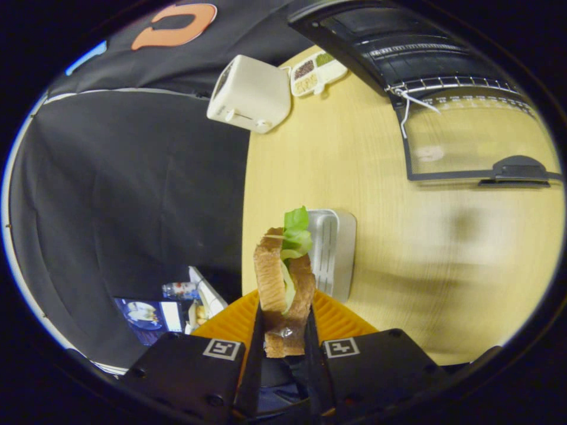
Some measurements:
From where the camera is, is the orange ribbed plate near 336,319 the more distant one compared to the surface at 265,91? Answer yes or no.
no
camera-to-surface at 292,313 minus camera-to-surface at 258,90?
-0.192 meters
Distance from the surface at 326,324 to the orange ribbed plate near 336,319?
0.008 meters
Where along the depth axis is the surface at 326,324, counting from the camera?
0.079 meters
